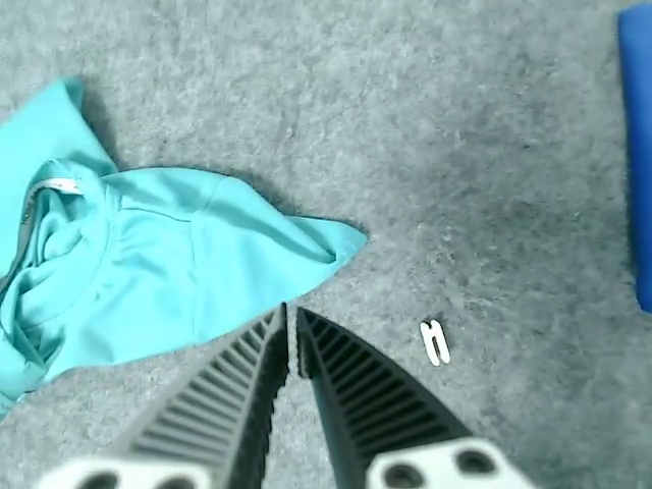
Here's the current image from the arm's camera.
Work out how far the crumpled teal shirt near (153, 264) is from the camera's viewpoint.
A) 0.424 metres B) 0.233 metres
Answer: B
what depth is pixel (309, 185) at
A) 0.236 metres B) 0.479 metres
Answer: A
Range to pixel (24, 156)?
A) 1.211 metres B) 0.714 metres C) 0.248 metres D) 0.421 metres
Answer: C
What is the distance between the crumpled teal shirt near (153, 264) and pixel (398, 469), measured point to point?
A) 0.114 metres B) 0.189 metres
Answer: B
Work out how far pixel (210, 235) is from the camera's viewpoint.
A) 0.149 metres B) 0.067 metres C) 0.100 metres D) 0.221 metres
Answer: D
I'm trying to figure out if pixel (115, 77) or pixel (544, 469) is closer to the camera. Which?
A) pixel (544, 469) B) pixel (115, 77)
Answer: A
camera to pixel (398, 469) distance pls
A) 0.142 metres B) 0.073 metres
Answer: B
Tell me the distance from the camera to pixel (102, 231).
A) 0.147 metres B) 0.093 metres C) 0.234 metres D) 0.058 metres
Answer: C
